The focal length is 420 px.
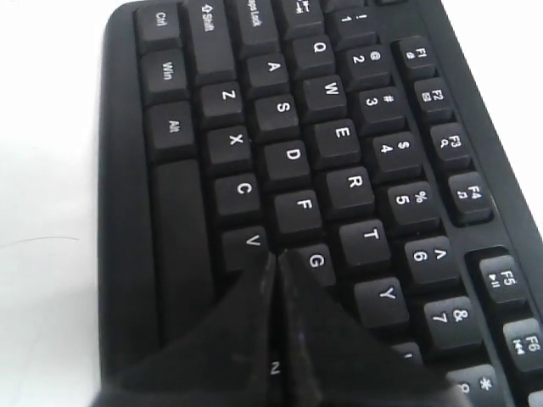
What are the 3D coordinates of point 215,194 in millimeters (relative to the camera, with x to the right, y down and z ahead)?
(-19, 3, 143)

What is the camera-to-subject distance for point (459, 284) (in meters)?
0.13

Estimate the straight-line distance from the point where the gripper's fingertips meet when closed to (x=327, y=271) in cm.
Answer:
2.2

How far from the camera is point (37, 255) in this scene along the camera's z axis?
15.6 centimetres

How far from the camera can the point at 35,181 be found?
16.6 cm

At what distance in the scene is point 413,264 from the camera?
5.20 inches

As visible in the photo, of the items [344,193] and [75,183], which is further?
[75,183]

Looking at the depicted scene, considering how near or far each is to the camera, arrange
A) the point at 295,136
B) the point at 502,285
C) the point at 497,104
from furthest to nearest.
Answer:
the point at 497,104 > the point at 295,136 > the point at 502,285

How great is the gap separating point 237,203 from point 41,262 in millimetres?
78

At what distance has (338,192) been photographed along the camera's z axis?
0.14 m

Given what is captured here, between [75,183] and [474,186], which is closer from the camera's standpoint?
[474,186]

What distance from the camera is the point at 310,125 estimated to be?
0.498ft

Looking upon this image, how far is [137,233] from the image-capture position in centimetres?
14.2

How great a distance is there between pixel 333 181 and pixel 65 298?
10.4 cm

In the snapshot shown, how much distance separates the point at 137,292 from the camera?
136 mm

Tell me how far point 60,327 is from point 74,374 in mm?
17

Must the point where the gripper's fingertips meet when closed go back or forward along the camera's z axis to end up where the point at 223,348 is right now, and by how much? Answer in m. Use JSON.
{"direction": "back", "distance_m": 0.053}

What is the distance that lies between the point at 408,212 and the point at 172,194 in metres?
0.08

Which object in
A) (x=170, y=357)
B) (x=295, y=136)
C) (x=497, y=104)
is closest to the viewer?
(x=170, y=357)

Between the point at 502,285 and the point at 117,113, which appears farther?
the point at 117,113

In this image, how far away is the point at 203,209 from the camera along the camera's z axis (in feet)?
0.46

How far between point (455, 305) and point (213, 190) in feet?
0.28

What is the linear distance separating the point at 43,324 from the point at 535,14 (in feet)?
0.80

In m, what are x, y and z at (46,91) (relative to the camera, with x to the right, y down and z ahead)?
(-0.096, -0.041, 0.181)

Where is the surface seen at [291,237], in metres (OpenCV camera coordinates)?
(0.007, 0.017, 0.137)

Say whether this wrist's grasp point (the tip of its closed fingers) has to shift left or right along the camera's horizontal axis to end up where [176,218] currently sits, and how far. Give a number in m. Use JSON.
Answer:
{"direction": "left", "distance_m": 0.033}

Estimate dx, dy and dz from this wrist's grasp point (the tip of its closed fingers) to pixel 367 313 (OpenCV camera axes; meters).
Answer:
(0.028, 0.005, 0.007)
